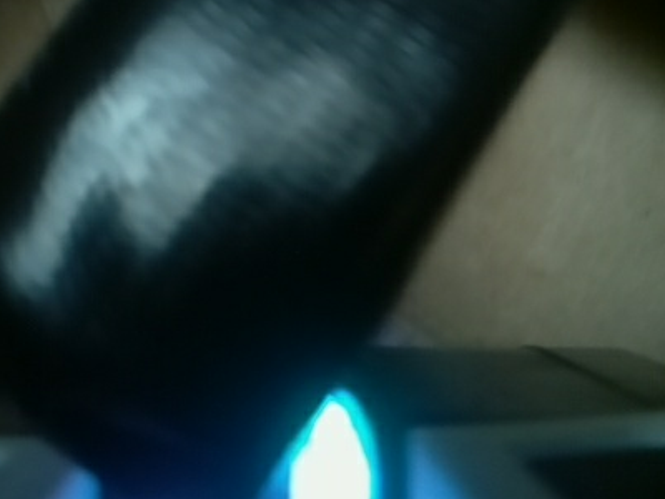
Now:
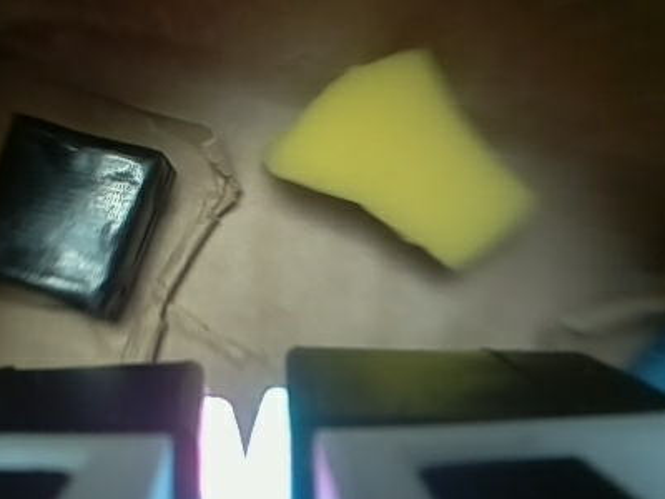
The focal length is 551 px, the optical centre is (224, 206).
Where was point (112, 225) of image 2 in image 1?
moved
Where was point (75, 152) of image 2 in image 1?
moved
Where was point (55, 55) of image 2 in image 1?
out of view
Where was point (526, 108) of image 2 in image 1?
out of view
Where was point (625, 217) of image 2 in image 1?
out of view
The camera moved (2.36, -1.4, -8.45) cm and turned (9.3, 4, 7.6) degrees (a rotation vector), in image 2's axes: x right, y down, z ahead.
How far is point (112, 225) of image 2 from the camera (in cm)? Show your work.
Match in image 1: it moved, so can't triangulate
Estimated depth ≈ 13.7 cm
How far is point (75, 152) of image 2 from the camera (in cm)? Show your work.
Match in image 1: it moved, so can't triangulate
Estimated depth ≈ 14.1 cm
